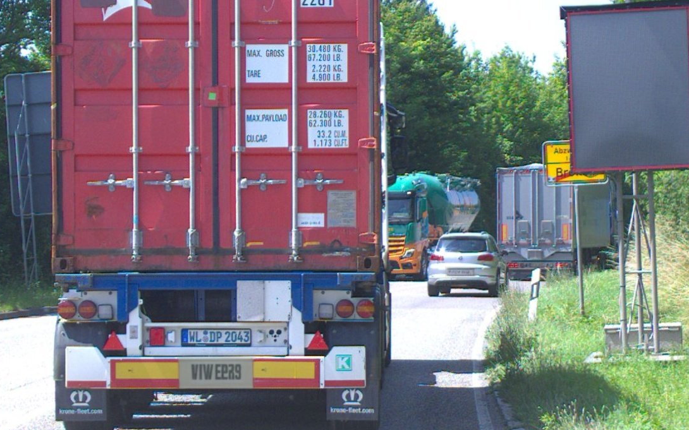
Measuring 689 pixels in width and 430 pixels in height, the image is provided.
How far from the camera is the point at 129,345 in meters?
15.5

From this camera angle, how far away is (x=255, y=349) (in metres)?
15.6

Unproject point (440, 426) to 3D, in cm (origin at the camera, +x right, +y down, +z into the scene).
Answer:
(79, 173, 1773)

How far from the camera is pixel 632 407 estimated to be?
16.2 meters

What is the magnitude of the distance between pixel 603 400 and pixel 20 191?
39982mm

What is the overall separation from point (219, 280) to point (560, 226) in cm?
5176

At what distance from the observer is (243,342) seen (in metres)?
15.6

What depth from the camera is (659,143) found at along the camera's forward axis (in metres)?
24.0

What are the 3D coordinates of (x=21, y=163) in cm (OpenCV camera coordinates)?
(-837, -133, 5599)

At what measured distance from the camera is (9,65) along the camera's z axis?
57331mm

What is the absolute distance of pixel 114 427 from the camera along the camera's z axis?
15.6 meters

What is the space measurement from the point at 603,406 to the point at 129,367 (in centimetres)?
388

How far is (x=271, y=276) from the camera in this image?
21347 mm

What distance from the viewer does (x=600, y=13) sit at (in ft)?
79.0

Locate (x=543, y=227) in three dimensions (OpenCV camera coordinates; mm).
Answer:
(6629, 422, 72370)
